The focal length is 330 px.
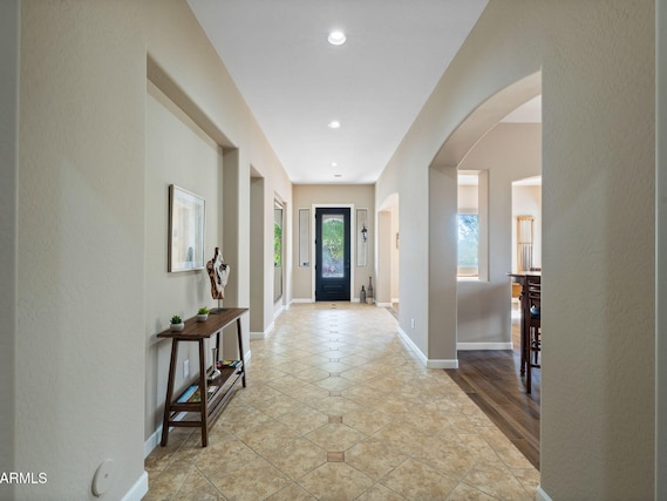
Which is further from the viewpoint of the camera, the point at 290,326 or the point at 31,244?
the point at 290,326

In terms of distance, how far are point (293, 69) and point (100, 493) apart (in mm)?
3225

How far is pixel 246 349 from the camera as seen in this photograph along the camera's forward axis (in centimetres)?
378

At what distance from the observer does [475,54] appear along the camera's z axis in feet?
7.83

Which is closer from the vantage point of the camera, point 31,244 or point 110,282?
point 31,244

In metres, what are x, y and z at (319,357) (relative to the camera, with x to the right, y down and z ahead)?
(-0.17, 1.33, 4.06)

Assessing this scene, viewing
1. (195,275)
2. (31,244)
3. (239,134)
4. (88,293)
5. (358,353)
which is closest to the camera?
(31,244)

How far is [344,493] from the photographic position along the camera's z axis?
1727 millimetres

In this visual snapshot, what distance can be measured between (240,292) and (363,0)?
2821 millimetres

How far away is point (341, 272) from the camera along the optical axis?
8.44 m

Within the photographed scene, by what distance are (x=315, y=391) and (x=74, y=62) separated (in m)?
2.83

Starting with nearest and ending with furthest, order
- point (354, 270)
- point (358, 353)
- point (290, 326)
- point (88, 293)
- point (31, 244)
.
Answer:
point (31, 244) → point (88, 293) → point (358, 353) → point (290, 326) → point (354, 270)

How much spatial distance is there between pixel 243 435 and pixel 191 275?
131cm

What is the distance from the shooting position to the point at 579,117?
1366 mm

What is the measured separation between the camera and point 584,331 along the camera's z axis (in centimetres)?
134

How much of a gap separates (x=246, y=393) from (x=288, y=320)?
317cm

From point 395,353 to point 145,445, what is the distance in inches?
115

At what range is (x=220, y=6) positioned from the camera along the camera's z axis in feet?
7.36

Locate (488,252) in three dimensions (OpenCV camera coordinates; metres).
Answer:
(2.08, 0.03, 4.34)

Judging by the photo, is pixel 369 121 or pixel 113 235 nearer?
pixel 113 235

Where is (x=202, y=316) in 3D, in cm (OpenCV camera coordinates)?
(-101, 51, 254)

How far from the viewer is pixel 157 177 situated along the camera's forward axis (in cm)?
221

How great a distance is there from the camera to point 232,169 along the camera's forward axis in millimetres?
3497
